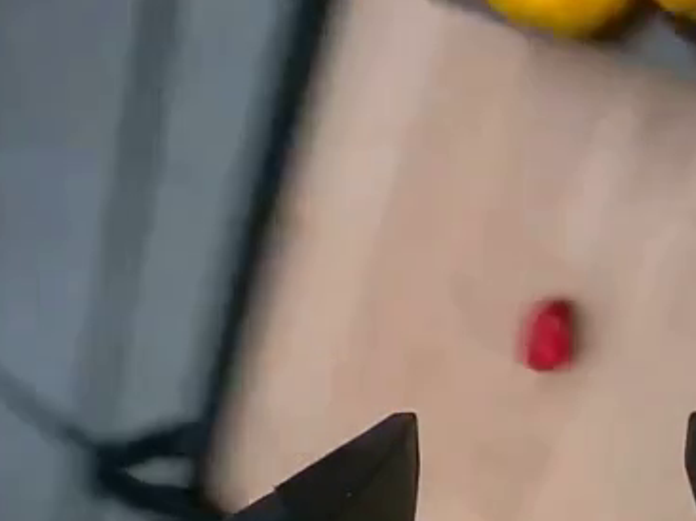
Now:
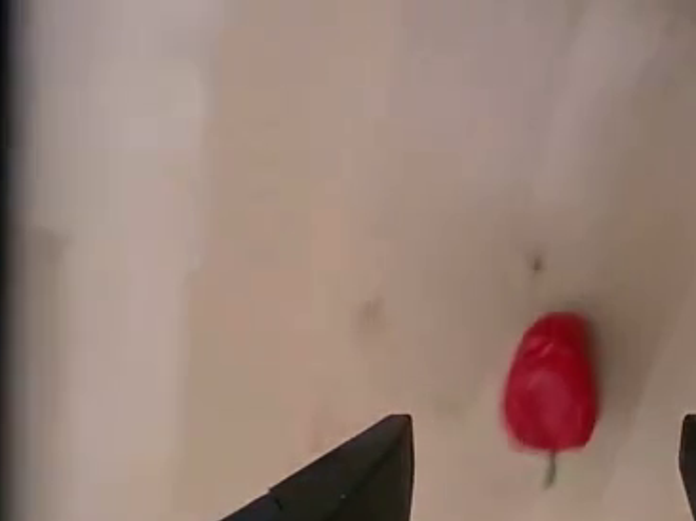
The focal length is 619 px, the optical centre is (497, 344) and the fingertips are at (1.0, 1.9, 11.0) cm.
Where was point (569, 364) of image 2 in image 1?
[559, 326]
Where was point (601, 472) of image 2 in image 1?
[577, 388]
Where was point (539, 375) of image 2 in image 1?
[538, 328]
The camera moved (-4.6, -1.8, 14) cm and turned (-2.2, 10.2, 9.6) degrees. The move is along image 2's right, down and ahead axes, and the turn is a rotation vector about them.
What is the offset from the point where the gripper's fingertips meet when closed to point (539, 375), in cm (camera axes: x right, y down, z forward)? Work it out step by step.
In image 1: (538, 328)
Lens distortion: small
With the camera's turn undone = (538, 328) rotated by (2.2, -10.2, -9.6) degrees = (423, 307)
Shift in x = 423 - 539 = -116 px
Pixels from centre = 423 - 497 = -74 px
Depth = (focal length · move right - pixels from centre · move ahead) / shift = (619 · (-4.6) - (-74) · 14) / (-116) = (-2847.4 - (-1036)) / (-116) = -1811.4 / (-116) = 15.6 cm
Right of the camera = (x - centre x) · depth / focal length = (539 - 497) · 15.6 / 619 = 1.1 cm
Down from the camera = (y - centre y) · depth / focal length = (375 - 344) · 15.6 / 619 = 0.8 cm
Offset = (right, down, depth) - fingertips = (1.1, 0.8, 15.6) - (1.0, 1.9, 11.0) = (0.1, -1.1, 4.6) cm
If I closed now, would that point be between the fingertips? no
